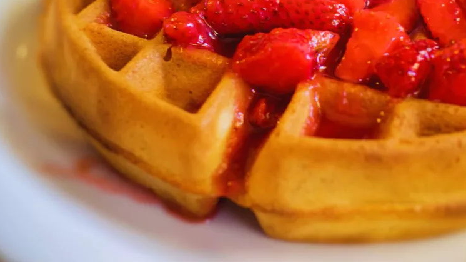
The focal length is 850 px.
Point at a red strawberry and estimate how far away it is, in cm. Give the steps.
Position in the image: (271, 9)
Edge pixels: (197, 7), (348, 13)
Size in the image = √((348 - 197)² + (13 - 7)²) = 151 px
Real size ≈ 4.0 cm
Distance = focal length · real size / size in the image = 850 · 4.0 / 151 = 22.5 cm
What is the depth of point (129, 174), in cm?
22.4
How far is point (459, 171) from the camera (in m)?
0.204
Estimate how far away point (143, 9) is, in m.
0.232
